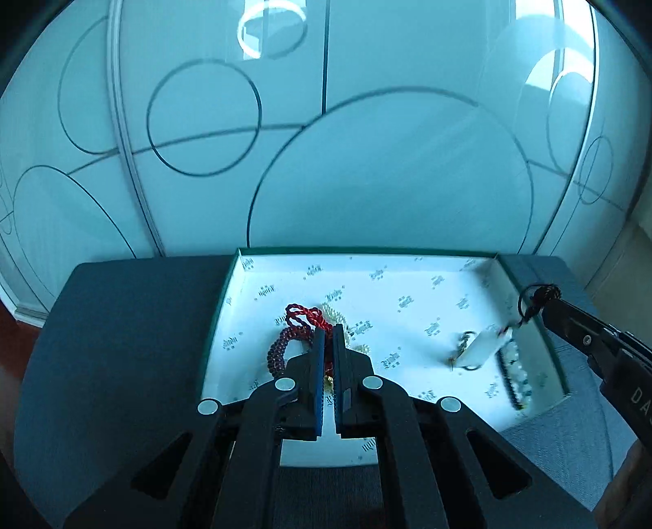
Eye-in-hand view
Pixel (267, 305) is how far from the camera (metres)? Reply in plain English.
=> From the viewpoint of this photo, pixel (267, 305) is 0.251 metres away.
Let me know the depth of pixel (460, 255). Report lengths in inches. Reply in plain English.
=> Pixel (460, 255) lies at roughly 11.2 inches from the camera.
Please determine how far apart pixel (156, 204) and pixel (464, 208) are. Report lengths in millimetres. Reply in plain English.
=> The real-world distance between pixel (156, 204) and pixel (464, 208) is approximately 451 millimetres.
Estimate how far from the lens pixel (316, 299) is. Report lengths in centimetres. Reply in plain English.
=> Along the camera's viewing axis, pixel (316, 299) is 26.0 centimetres out.
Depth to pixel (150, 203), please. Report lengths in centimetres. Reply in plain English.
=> The depth of pixel (150, 203) is 28.1 centimetres.
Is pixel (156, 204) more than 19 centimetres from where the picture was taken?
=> yes
